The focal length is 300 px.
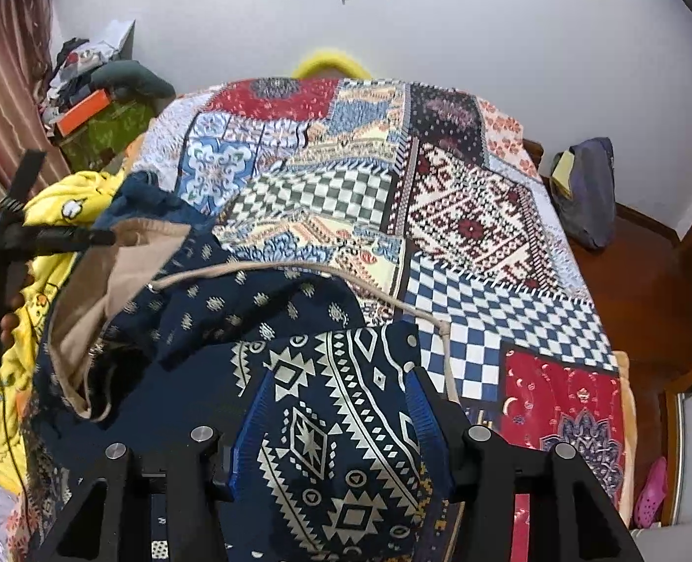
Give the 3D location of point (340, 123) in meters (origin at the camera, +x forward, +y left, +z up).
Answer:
(0.453, 0.008, 0.260)

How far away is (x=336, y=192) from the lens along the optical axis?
0.354 meters

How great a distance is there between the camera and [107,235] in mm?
247

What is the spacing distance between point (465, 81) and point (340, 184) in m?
1.032

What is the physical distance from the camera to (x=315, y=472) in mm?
149

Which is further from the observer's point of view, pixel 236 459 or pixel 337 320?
pixel 337 320

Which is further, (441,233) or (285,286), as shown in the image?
(441,233)

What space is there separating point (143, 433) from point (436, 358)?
23.5 centimetres

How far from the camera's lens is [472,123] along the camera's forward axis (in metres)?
0.444

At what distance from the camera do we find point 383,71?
1.011 metres

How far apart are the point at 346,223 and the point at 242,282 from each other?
0.467 feet

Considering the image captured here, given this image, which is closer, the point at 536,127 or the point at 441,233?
the point at 441,233

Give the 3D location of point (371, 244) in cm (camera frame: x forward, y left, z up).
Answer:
(27.8, -2.3, 3.4)

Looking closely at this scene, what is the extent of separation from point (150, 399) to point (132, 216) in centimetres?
32.6

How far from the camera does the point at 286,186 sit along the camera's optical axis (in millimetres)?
363

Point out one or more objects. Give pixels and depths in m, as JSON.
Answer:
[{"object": "rumpled navy patterned garment", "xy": [258, 314], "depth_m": 0.198}]

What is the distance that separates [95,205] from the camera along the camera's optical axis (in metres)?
0.385

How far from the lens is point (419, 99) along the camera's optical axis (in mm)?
451
